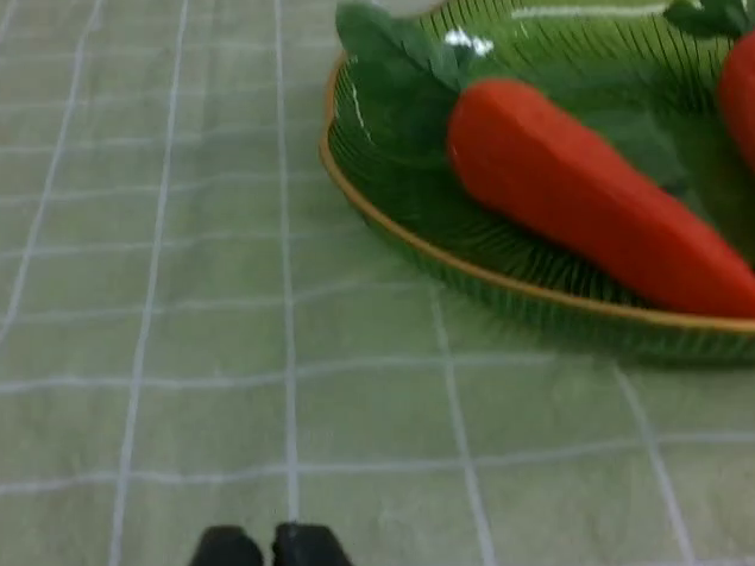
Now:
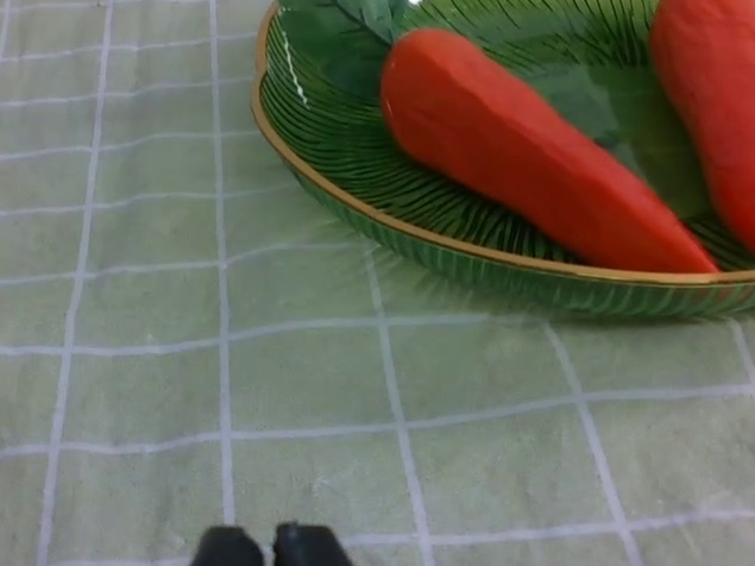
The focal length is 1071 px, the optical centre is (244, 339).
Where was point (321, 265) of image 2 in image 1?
[387, 304]
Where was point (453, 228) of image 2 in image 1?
[519, 271]
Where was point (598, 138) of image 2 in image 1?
[665, 185]
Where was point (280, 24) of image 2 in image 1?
[348, 73]
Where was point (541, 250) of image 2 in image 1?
[609, 294]
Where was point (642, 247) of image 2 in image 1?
[711, 293]
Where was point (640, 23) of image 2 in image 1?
[707, 73]
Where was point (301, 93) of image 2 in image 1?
[368, 138]
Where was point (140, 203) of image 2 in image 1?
[208, 241]
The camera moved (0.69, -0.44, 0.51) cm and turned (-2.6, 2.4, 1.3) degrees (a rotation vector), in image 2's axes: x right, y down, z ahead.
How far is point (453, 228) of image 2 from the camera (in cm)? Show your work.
Same point in image 1: (519, 271)
Lens distortion: small
Corrected for the turn = (519, 271) rotated by (2.6, -2.4, -1.3) degrees = (471, 217)
Parallax in x = 471 - 453 = 18 px
Pixels from centre = 471 - 244 = 227 px
Depth = (focal length · move right - pixels from centre · move ahead) / parallax = (1071 · 0.69 - 227 · 0.51) / 18 = (738.99 - 115.77) / 18 = 623.22 / 18 = 34.6 cm
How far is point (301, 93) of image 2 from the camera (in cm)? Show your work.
Same point in image 1: (368, 138)
Lens distortion: small
Corrected for the turn = (368, 138) rotated by (2.6, -2.4, -1.3) degrees = (319, 86)
Parallax in x = 319 - 301 = 18 px
Pixels from centre = 319 - 244 = 75 px
Depth = (focal length · move right - pixels from centre · move ahead) / parallax = (1071 · 0.69 - 75 · 0.51) / 18 = (738.99 - 38.25) / 18 = 700.74 / 18 = 38.9 cm
